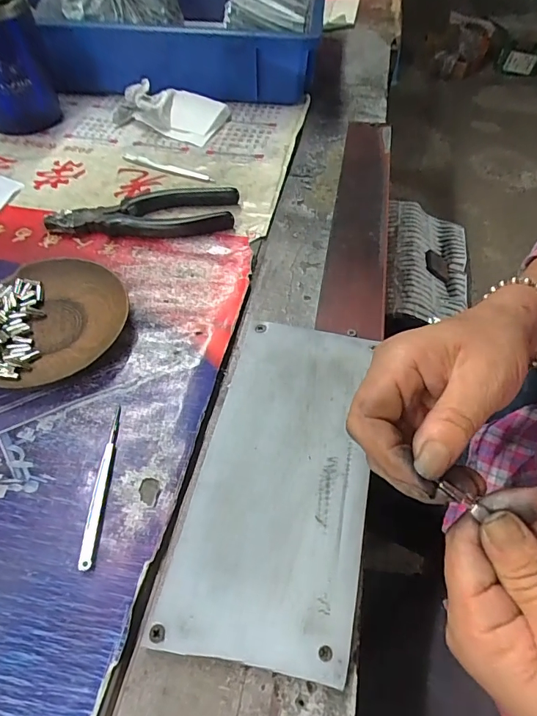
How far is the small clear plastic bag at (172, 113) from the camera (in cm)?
48.9
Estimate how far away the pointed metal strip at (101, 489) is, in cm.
24.9
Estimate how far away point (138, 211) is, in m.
0.382
